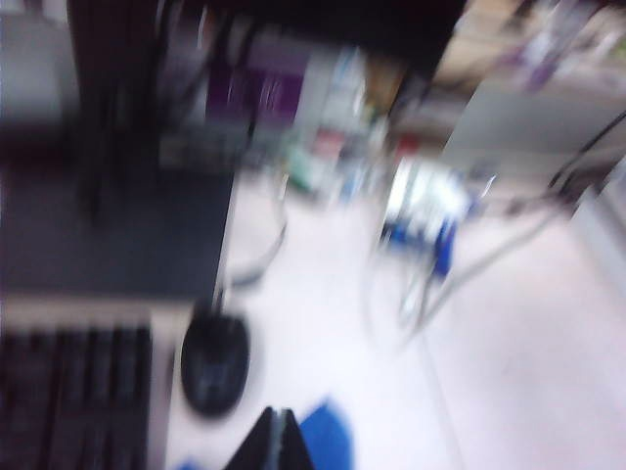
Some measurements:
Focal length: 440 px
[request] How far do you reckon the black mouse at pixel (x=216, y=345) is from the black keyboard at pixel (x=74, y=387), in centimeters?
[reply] 12 cm.
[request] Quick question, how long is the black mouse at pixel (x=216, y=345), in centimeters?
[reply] 9 cm.
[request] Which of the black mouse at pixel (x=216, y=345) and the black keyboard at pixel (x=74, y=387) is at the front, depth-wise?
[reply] The black keyboard.
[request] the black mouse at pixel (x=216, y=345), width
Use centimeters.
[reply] 6 cm.
